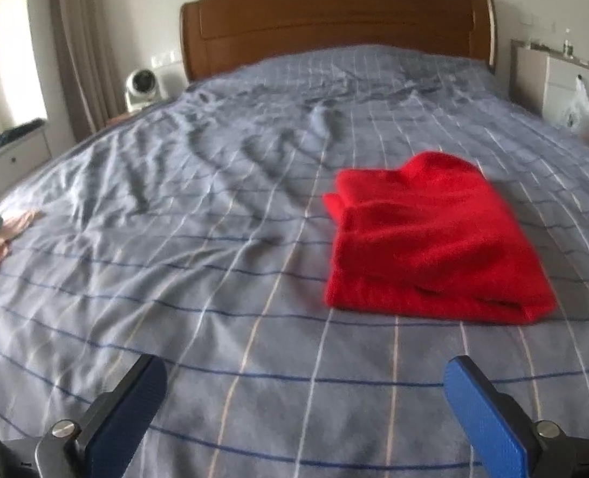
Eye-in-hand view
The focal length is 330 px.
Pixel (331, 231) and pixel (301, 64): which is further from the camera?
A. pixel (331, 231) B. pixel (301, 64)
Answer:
B
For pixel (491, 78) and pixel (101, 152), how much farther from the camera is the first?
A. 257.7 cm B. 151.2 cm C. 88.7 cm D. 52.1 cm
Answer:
D
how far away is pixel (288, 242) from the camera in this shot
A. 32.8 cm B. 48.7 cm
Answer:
A
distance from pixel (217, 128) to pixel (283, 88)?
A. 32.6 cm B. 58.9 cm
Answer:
B
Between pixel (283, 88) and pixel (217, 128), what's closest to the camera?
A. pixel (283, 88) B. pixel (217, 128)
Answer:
B
